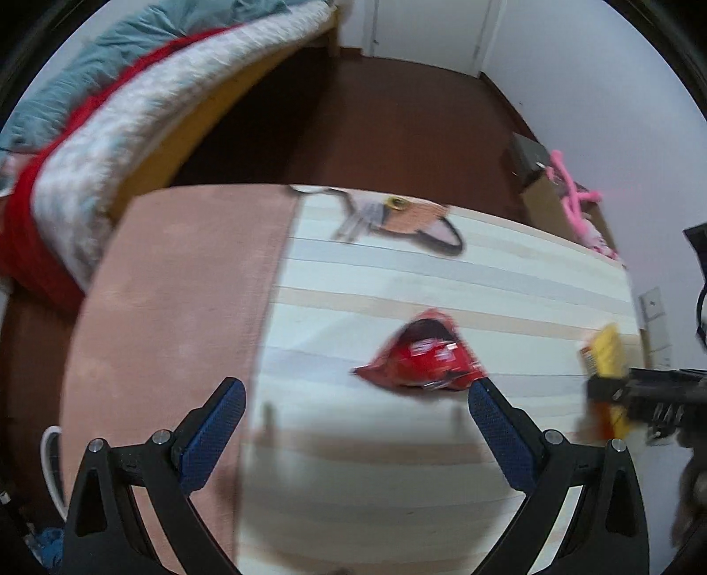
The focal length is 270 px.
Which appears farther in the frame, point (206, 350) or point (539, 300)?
point (539, 300)

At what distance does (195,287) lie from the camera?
164 millimetres

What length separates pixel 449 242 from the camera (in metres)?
0.190

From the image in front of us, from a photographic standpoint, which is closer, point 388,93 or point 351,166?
point 351,166

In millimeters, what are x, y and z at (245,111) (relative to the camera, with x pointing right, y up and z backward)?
(-506, 865, -947)

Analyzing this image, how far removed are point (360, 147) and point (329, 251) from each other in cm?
85.5

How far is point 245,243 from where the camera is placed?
0.179 meters

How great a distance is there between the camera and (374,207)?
19.8cm

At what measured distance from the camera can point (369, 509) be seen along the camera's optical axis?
0.389ft

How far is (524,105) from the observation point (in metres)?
0.961

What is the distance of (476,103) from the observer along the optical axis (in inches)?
45.60

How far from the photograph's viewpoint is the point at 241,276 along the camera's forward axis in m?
0.169

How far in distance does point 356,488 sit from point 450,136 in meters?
1.226

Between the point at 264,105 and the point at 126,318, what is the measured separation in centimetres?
125.6

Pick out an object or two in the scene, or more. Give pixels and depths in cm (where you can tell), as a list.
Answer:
- white-rimmed bin (49,465)
- crumpled red snack wrapper (424,358): 12.1 cm
- pink-brown cloth (177,309): 15.6 cm

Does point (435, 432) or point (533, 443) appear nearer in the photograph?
point (533, 443)

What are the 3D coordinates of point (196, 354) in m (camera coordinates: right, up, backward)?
(-0.100, -0.034, -0.146)

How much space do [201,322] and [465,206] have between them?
0.841 meters
